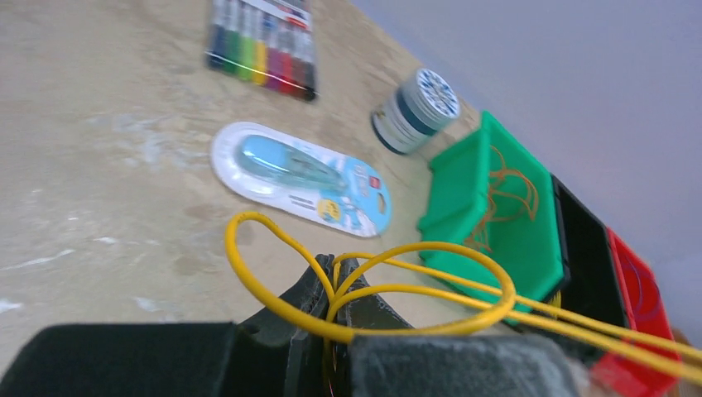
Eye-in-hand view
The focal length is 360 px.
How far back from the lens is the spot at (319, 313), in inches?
It's 3.4 in away.

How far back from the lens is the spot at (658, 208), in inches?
It's 25.8 in away.

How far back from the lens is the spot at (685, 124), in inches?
It's 20.3 in away.

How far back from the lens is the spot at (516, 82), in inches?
It's 20.6 in away.

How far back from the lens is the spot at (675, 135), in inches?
It's 20.9 in away.

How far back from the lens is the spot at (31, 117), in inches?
It's 7.9 in away.

